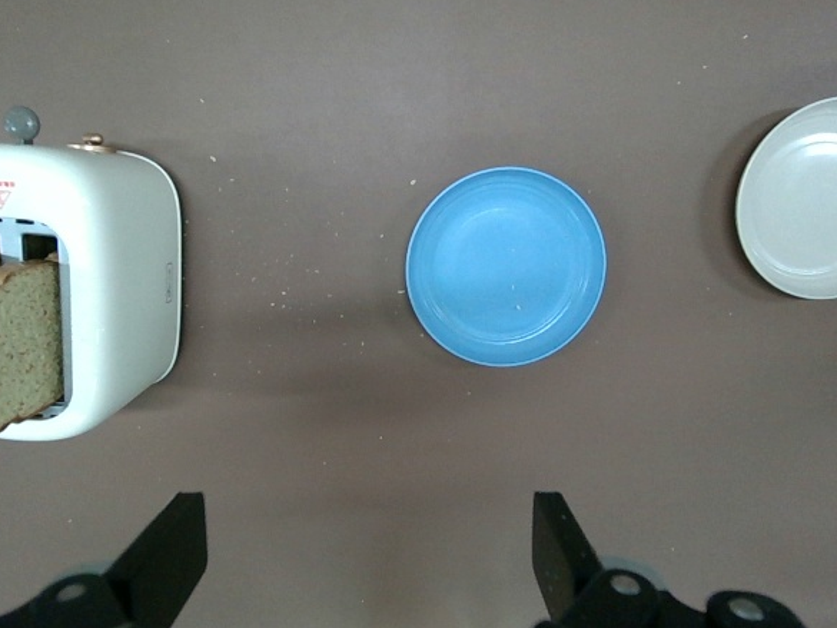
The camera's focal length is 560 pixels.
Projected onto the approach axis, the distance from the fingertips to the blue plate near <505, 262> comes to 406 mm.
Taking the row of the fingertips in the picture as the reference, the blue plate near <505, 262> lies above it.
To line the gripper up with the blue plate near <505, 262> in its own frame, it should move 110 mm right and 58 mm up.
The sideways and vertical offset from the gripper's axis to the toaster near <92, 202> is 216 mm left and 107 mm up.
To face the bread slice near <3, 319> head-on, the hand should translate 256 mm left and 27 mm up.
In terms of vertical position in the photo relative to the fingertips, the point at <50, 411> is further up.
